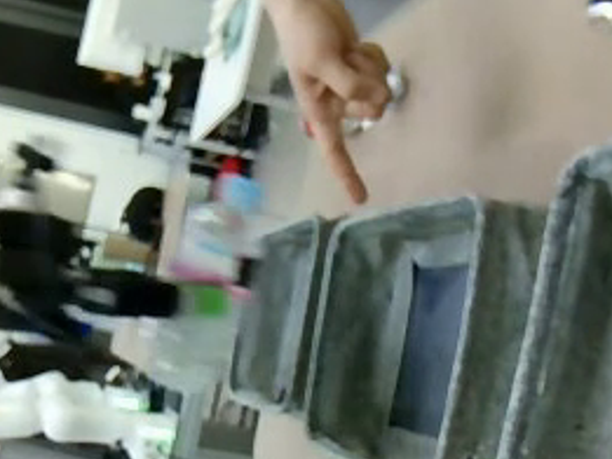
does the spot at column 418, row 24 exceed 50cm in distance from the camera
Yep.
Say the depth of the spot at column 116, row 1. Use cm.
I'd estimate 504cm.
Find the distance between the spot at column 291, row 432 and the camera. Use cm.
It's 111cm away.
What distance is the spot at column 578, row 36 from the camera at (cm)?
Depth: 65cm.
